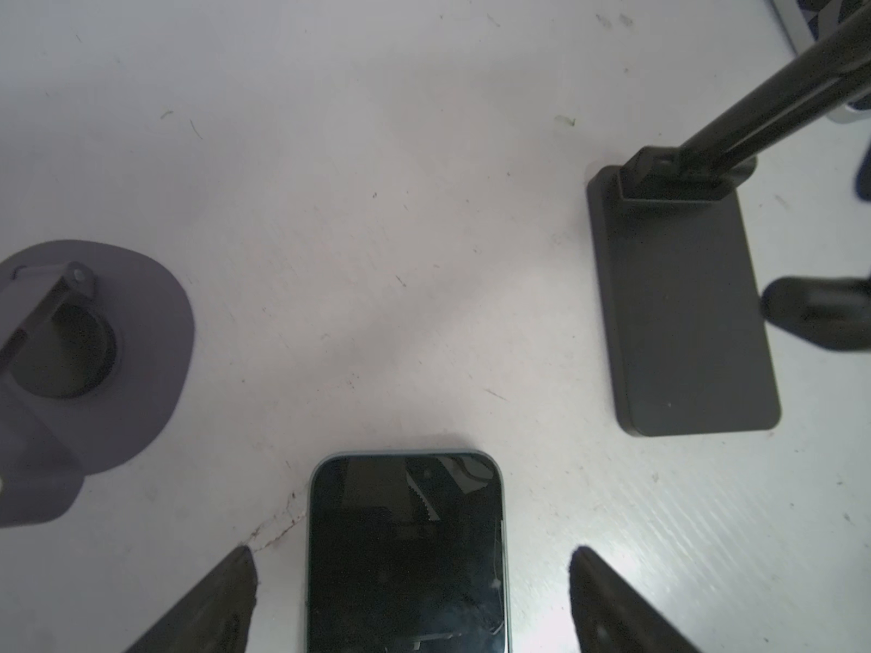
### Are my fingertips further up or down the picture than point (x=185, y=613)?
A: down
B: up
B

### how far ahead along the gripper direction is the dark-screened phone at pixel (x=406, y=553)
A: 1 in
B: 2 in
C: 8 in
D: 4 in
A

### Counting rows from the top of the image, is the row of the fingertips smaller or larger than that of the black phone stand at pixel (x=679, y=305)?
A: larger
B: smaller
A

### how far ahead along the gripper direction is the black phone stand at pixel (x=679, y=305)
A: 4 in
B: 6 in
A

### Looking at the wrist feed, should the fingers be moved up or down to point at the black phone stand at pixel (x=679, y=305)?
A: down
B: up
B

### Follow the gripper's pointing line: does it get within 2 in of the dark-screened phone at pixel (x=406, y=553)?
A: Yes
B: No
A

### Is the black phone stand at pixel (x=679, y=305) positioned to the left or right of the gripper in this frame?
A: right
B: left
A

